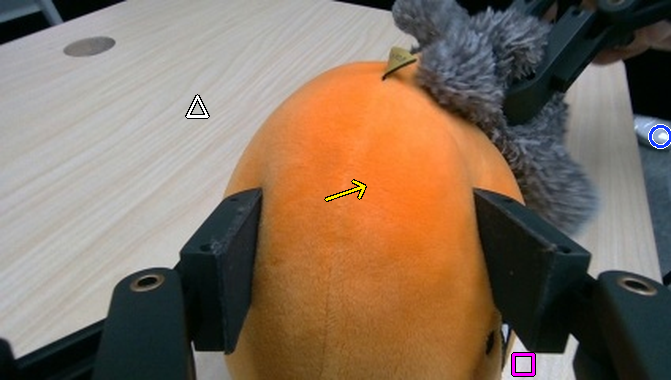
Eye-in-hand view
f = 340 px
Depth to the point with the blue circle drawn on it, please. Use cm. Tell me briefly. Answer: Looks like 126.2 centimetres.
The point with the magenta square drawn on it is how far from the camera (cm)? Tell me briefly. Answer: Around 15.2 centimetres.
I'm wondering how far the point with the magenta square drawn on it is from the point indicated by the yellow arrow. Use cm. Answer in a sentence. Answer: The distance is about 13.2 centimetres.
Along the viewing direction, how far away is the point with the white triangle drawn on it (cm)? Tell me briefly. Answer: Roughly 28.9 centimetres.
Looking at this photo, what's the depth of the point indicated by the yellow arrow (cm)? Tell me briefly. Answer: 7.9 centimetres.
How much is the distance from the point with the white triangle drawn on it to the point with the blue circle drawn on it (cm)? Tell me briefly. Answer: About 164.4 centimetres.
